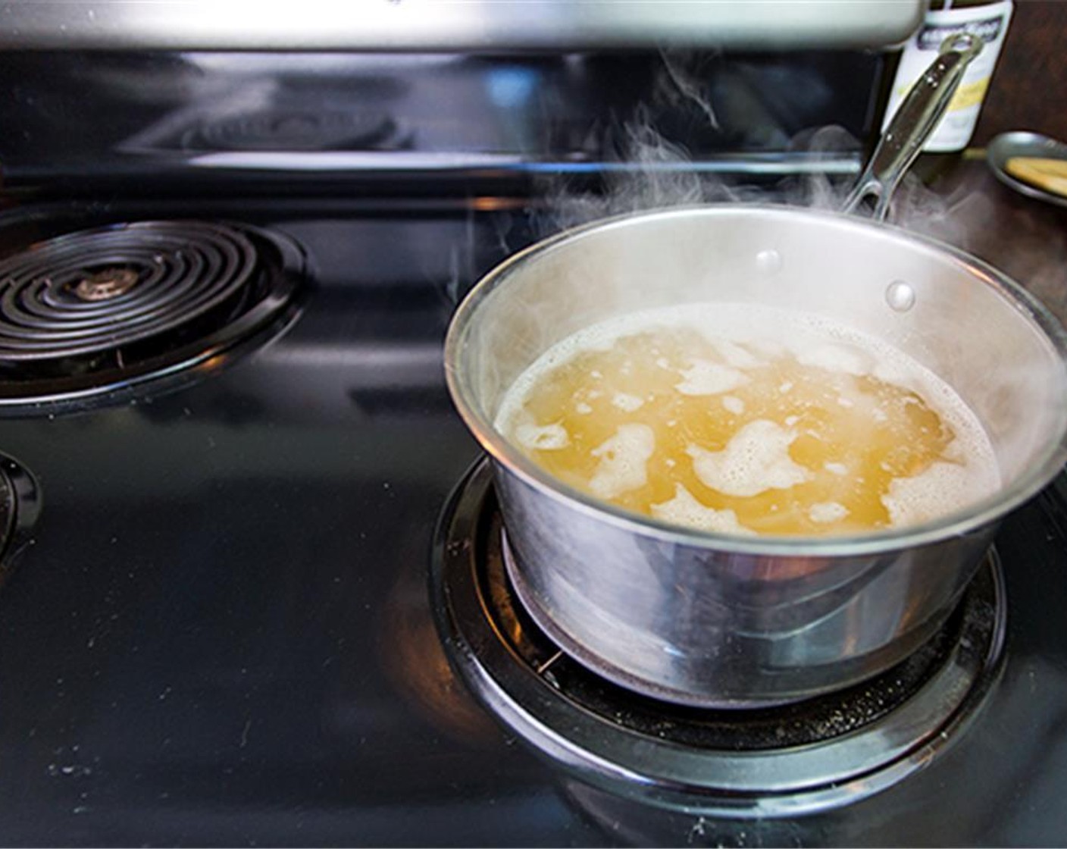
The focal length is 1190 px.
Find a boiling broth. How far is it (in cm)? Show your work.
Pixel: (748, 425)
Opposite edges: (509, 395), (991, 455)
Apparent size = √((991 - 509)² + (455 - 395)²) = 486 px
Real size ≈ 21.9 cm
Distance = focal length × real size / apparent size = 1190 × 21.9 / 486 = 53.6 cm
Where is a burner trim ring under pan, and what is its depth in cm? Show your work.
Pixel: (669, 757)
Opposite edges: (447, 646), (946, 744)
Apparent size = √((946 - 447)² + (744 - 646)²) = 509 px
Real size ≈ 18.8 cm
Distance = focal length × real size / apparent size = 1190 × 18.8 / 509 = 44.0 cm
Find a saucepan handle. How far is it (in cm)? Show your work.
Pixel: (913, 123)
Opposite edges: (854, 211), (969, 33)
Apparent size = √((969 - 854)² + (211 - 33)²) = 212 px
Real size ≈ 9.9 cm
Distance = focal length × real size / apparent size = 1190 × 9.9 / 212 = 55.6 cm
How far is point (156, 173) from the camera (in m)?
0.73
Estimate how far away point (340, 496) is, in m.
0.53
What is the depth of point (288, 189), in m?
0.73
